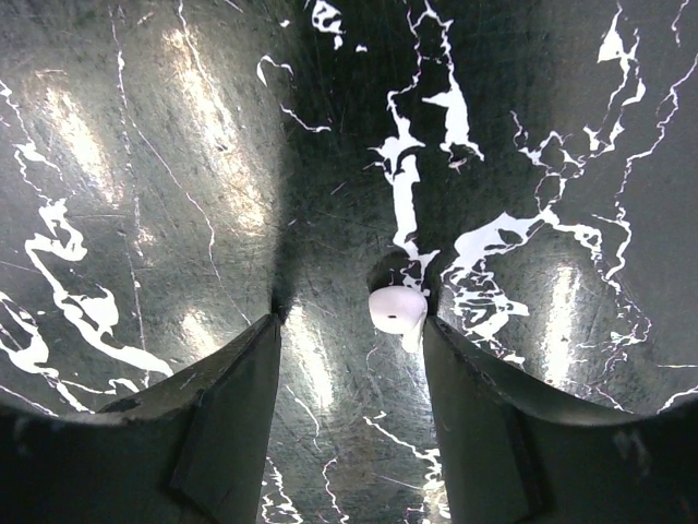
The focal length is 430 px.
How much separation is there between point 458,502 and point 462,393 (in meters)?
0.03

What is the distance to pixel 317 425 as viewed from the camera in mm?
194

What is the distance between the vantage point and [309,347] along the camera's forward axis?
0.528 feet

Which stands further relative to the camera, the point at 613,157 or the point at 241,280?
the point at 241,280

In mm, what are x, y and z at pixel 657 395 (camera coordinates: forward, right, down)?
(171, 123, 52)

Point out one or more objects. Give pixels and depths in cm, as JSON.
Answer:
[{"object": "tiny white plastic earbud", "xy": [396, 309], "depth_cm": 14.0}]

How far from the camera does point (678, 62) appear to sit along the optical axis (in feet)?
0.31

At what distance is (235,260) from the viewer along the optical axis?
13.6 cm

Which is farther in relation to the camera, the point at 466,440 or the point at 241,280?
the point at 241,280

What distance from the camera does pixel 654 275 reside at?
0.438ft

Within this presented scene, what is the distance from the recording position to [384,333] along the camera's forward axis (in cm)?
15.4

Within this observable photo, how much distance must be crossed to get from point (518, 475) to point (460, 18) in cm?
9.0

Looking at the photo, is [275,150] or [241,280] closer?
[275,150]

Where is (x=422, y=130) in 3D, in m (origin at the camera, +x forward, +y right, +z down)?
(0.108, 0.018, -0.034)

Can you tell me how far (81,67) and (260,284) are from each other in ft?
0.25

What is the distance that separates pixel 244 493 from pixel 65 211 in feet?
0.32

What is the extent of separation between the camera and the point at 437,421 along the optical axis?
12.1 cm

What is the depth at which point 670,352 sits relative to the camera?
15.5 cm
